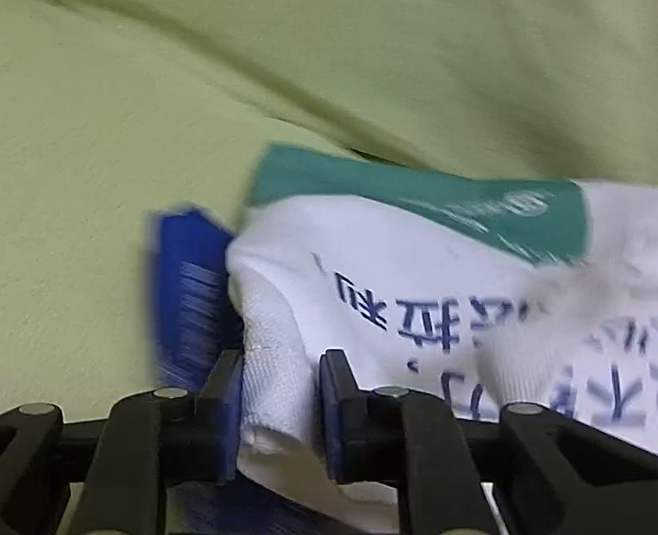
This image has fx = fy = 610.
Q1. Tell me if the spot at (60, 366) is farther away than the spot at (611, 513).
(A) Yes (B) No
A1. (A) Yes

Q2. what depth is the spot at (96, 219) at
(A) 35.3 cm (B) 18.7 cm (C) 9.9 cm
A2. (A) 35.3 cm

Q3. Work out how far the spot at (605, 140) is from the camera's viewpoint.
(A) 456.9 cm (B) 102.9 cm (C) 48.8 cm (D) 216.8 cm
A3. (C) 48.8 cm

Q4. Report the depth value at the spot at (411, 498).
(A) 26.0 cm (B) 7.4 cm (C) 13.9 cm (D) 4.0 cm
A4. (B) 7.4 cm

